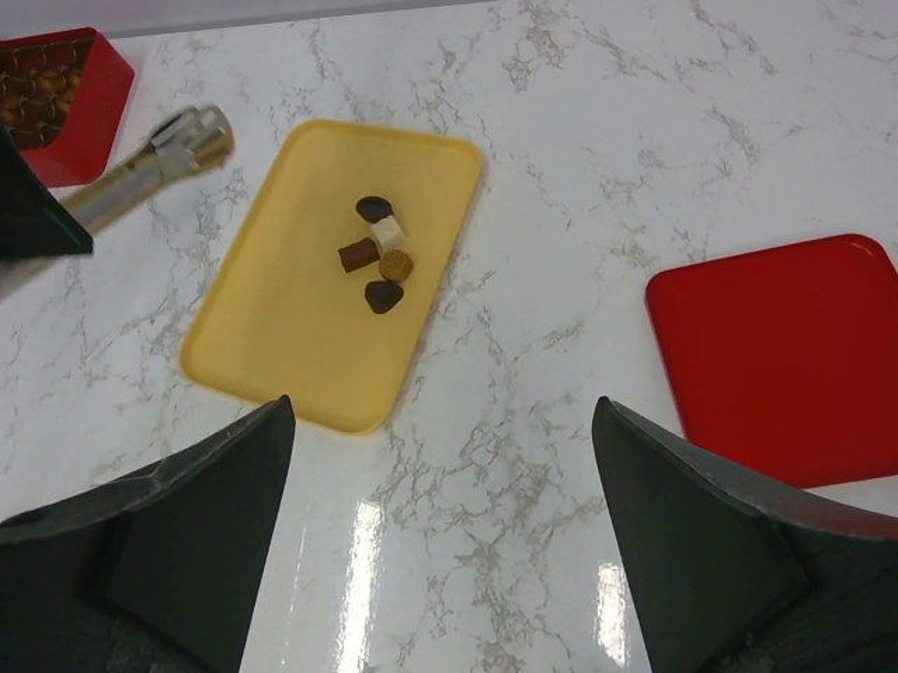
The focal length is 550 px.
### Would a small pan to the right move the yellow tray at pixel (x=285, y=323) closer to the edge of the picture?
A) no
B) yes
B)

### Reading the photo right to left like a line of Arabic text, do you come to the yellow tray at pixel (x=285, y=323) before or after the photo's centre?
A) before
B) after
B)

